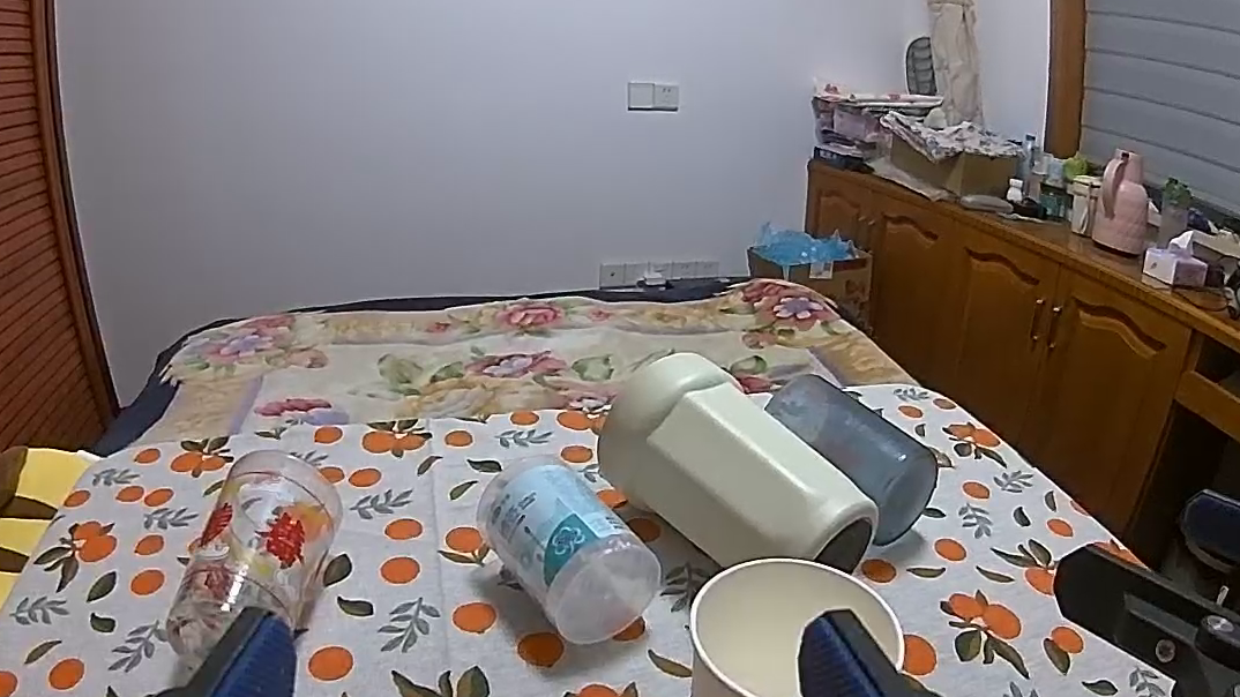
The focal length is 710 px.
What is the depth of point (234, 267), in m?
2.069
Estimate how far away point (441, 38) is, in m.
1.880
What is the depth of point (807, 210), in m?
2.326
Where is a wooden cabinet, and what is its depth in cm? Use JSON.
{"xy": [1074, 339], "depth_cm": 125.3}
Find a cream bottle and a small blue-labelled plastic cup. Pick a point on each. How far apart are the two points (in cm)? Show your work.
Cream bottle: at (730, 477), depth ≈ 32.2 cm
Small blue-labelled plastic cup: at (567, 546), depth ≈ 29.9 cm
Offset in the image plane ≈ 8.1 cm
Depth offset = 32.2 − 29.9 = 2.3 cm
Distance = √(offset in the image plane² + depth offset²) = √(8.1² + 2.3²) = 8.4 cm
